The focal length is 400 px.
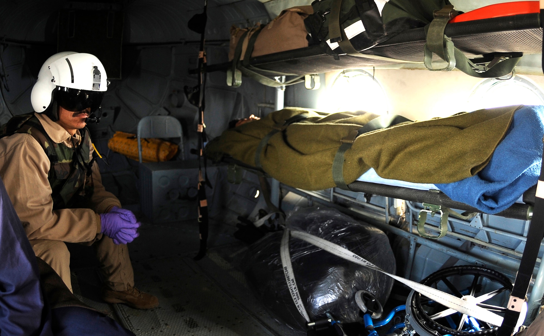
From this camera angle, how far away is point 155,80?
19.5 feet

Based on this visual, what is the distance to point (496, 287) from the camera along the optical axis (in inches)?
98.9

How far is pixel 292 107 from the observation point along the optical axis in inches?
154

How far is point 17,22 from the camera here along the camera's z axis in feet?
16.5

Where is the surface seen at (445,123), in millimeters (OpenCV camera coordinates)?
(849, -217, 1938)

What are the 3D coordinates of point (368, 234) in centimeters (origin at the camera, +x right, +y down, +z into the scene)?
(70, 48, 287)

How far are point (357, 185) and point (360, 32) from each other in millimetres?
828

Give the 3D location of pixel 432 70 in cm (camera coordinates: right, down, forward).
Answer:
(73, -44, 179)

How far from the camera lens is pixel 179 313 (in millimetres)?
2840

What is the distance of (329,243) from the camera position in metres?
2.70

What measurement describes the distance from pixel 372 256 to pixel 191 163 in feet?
8.66

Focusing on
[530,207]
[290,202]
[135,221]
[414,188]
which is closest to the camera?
[530,207]

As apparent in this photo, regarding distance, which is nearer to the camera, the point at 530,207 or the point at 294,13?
the point at 530,207

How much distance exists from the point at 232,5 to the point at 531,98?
126 inches

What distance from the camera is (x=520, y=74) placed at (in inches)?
95.0

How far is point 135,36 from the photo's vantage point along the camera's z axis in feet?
19.0

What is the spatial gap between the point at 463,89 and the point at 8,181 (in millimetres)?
2808

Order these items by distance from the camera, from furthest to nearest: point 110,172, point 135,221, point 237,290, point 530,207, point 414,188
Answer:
1. point 110,172
2. point 237,290
3. point 135,221
4. point 414,188
5. point 530,207

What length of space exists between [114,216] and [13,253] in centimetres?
135

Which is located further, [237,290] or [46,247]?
[237,290]

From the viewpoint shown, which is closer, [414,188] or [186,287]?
[414,188]

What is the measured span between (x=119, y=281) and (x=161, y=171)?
1.73m

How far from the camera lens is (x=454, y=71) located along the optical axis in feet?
8.77
